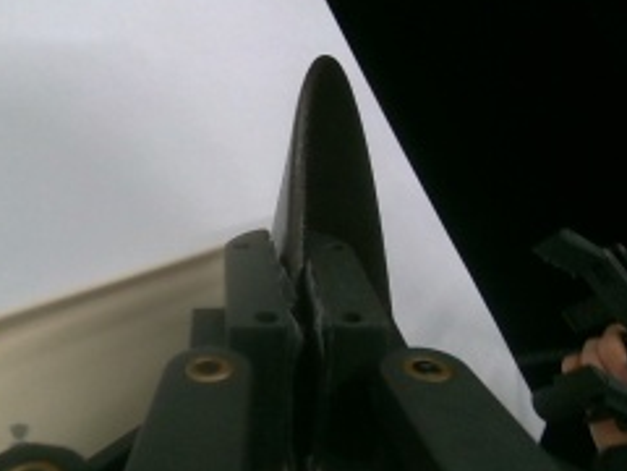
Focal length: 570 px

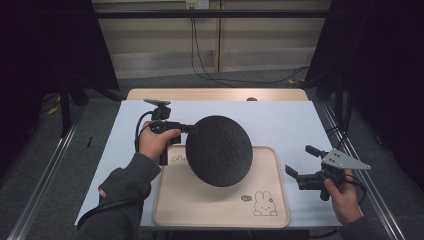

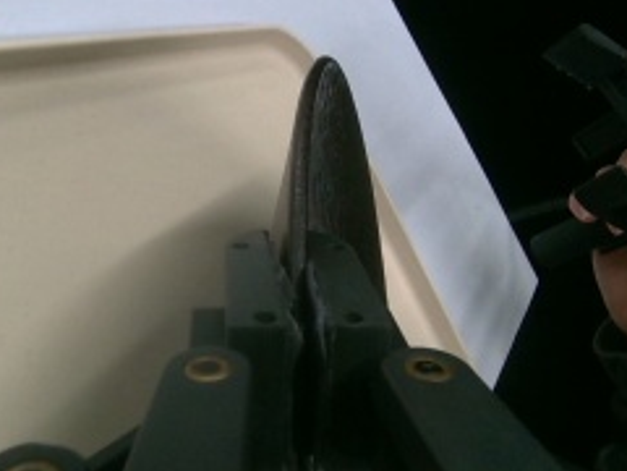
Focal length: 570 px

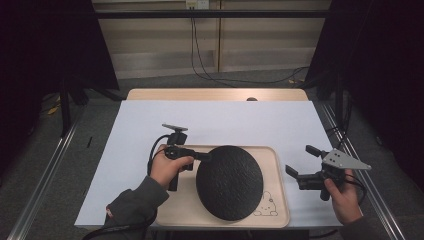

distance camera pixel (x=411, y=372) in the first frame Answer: about 7.3 cm
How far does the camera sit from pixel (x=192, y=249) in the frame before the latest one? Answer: about 21.1 cm
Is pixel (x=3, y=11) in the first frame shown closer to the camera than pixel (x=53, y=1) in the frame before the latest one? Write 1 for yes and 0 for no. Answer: 0
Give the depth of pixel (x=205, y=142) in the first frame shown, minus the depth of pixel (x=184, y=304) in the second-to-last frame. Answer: 14.1 cm
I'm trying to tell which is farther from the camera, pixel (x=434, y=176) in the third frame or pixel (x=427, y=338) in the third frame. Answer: pixel (x=434, y=176) in the third frame
